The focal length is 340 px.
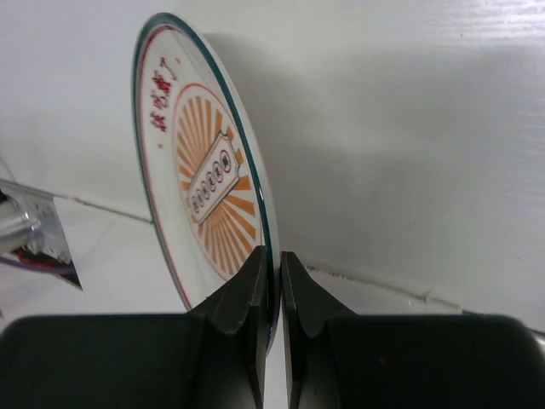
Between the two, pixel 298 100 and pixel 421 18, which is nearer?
pixel 421 18

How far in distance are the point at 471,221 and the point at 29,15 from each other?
0.373m

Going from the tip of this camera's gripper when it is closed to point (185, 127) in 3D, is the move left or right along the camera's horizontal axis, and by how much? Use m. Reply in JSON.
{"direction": "left", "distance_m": 0.052}

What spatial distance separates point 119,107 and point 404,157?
0.727ft

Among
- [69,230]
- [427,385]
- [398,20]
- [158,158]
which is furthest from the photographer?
[69,230]

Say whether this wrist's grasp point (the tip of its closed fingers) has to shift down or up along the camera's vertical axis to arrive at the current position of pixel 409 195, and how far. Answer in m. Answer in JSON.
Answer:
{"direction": "up", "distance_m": 0.028}

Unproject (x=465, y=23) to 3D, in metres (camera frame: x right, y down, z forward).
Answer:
(0.078, -0.077, 0.138)

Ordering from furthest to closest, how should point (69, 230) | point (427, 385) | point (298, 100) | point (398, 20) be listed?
point (69, 230)
point (298, 100)
point (398, 20)
point (427, 385)

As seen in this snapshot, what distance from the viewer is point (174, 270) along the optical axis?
0.252 meters

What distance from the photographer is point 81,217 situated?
358mm

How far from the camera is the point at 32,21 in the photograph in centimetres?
28.5

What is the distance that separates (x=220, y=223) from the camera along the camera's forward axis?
193 mm

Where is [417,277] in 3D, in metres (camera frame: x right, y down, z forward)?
(0.079, 0.039, 0.189)

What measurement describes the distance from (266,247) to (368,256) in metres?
0.095

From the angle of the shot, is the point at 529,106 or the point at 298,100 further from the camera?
the point at 298,100

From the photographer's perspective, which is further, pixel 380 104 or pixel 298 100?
pixel 298 100

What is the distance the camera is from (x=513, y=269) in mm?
162

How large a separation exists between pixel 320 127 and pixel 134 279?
0.264m

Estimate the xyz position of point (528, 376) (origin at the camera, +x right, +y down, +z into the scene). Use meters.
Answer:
(0.023, 0.015, 0.030)

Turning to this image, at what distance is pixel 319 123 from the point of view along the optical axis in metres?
0.186

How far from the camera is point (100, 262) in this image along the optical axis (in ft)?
1.221

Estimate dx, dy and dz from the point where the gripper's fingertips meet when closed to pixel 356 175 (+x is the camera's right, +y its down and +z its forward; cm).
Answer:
(4.6, -4.0, 3.7)

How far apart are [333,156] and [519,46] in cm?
9.3

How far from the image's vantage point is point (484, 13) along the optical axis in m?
0.134

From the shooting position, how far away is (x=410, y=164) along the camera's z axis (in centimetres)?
17.0

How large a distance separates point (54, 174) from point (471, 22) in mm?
397

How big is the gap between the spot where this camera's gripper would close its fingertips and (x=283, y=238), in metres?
0.079
